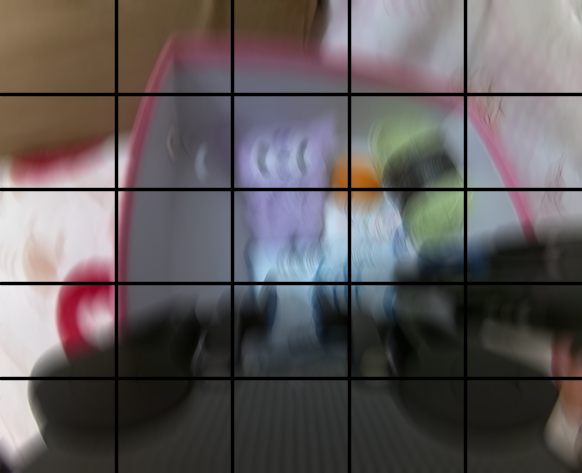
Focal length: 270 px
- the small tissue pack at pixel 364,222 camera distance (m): 0.22
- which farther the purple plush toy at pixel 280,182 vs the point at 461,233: point at 461,233
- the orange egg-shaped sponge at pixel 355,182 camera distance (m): 0.23
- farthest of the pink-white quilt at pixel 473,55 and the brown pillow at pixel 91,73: pink-white quilt
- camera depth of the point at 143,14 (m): 0.14
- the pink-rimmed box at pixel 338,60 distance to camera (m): 0.18
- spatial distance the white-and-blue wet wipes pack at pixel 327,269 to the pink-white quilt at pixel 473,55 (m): 0.27
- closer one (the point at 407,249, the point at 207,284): point at 207,284
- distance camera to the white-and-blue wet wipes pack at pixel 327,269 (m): 0.19
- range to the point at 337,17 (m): 0.21
